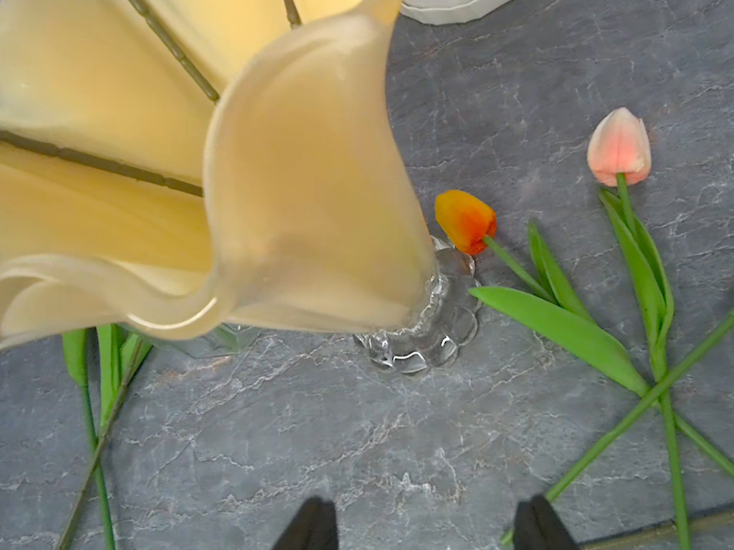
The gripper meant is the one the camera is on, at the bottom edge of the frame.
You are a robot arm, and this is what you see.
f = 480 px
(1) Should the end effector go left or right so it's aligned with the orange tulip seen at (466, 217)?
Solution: right
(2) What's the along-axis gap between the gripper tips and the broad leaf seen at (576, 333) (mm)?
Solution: 158 mm
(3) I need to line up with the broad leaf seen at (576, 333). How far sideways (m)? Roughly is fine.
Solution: 0.08 m to the right
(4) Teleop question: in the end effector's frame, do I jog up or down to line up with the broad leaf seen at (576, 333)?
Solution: down
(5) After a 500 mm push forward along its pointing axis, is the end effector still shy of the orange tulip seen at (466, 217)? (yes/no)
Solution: no
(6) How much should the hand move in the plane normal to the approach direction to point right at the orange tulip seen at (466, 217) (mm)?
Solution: 27 mm to the right; 26 mm down
